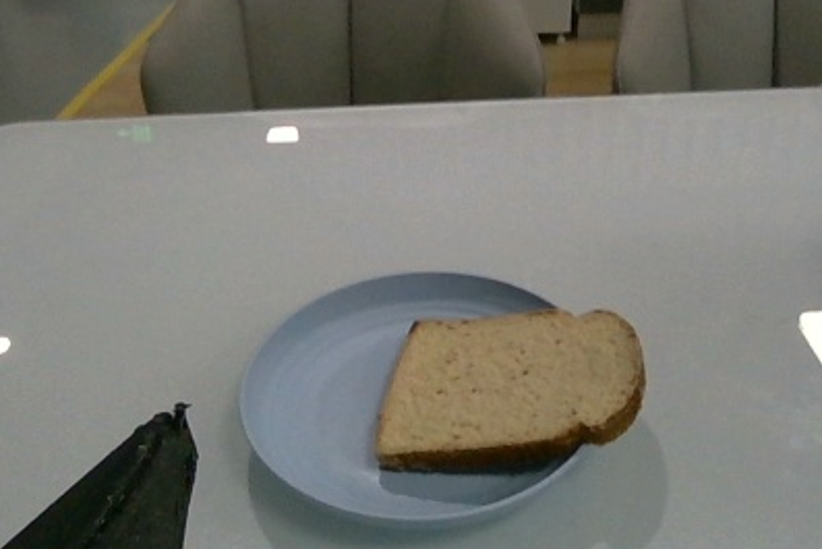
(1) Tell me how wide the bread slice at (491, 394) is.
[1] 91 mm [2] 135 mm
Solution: 2
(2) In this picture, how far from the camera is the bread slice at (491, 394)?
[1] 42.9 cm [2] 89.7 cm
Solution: 1
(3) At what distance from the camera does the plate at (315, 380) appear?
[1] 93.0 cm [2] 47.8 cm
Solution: 2
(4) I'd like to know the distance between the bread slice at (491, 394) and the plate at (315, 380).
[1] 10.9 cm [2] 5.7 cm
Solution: 1
